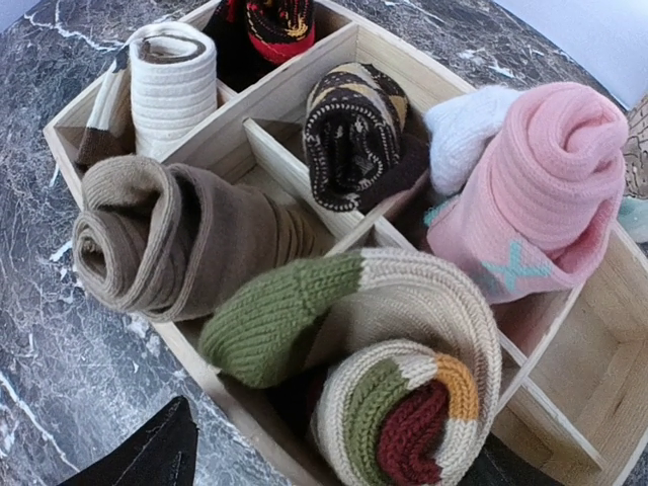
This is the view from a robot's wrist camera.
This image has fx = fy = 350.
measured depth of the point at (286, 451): 9.3 cm.
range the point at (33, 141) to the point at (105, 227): 21.8 cm.
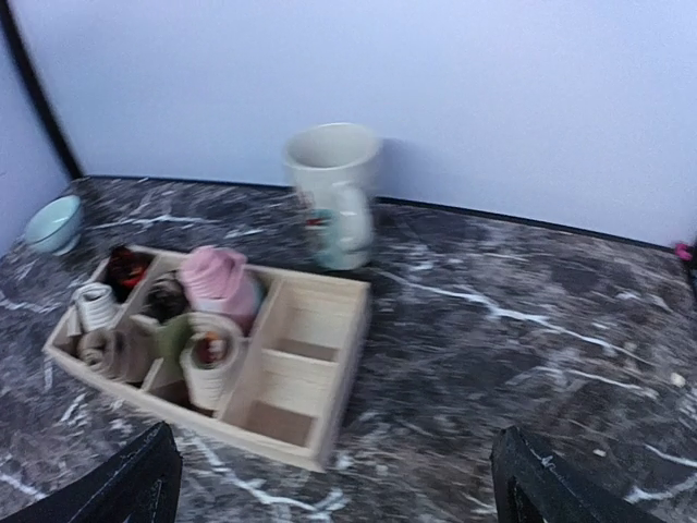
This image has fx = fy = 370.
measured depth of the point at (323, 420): 24.7 cm.
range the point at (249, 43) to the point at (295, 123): 12.6 cm.
